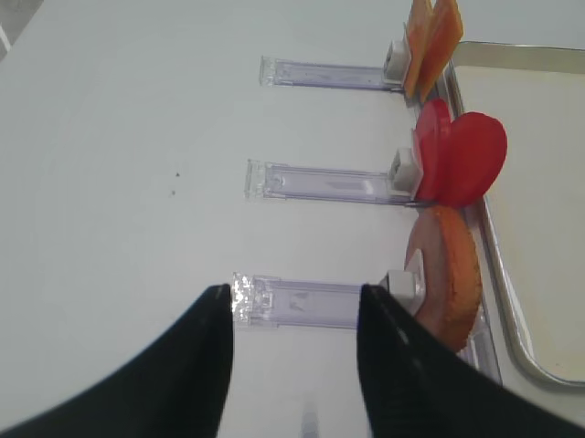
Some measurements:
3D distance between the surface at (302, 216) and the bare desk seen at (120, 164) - 17.0 centimetres
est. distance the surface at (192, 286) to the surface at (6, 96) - 29.3 centimetres
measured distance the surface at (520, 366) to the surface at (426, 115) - 19.9 centimetres
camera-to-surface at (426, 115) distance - 36.7 centimetres
